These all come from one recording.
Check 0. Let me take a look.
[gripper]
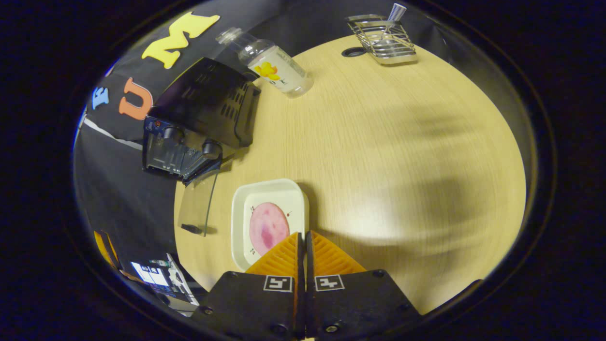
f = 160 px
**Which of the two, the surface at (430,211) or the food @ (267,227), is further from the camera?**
food @ (267,227)

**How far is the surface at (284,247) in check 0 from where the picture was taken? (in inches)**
4.3

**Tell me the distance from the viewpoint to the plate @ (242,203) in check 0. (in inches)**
8.4

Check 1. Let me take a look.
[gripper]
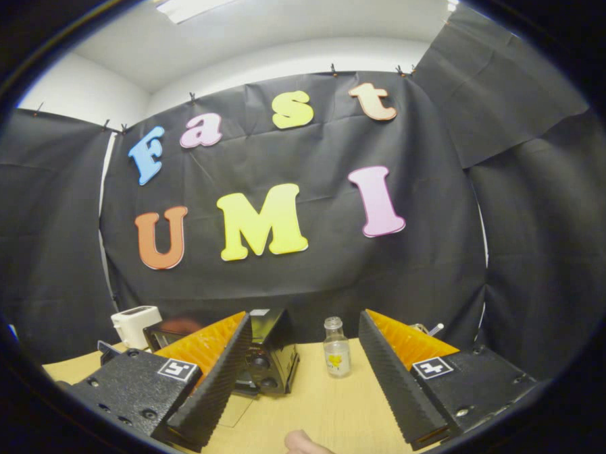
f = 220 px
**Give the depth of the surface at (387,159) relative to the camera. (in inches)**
32.7

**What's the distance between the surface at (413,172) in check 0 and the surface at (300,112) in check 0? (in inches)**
7.4

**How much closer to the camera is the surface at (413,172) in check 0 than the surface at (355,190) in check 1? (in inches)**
28.1

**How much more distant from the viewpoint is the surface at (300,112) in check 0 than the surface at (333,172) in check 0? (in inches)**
2.4

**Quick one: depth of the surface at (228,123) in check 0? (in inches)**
9.4

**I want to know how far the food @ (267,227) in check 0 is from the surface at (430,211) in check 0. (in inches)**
7.1

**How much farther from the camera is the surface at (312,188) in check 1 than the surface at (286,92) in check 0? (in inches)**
24.5

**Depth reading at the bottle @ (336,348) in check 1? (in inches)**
16.2

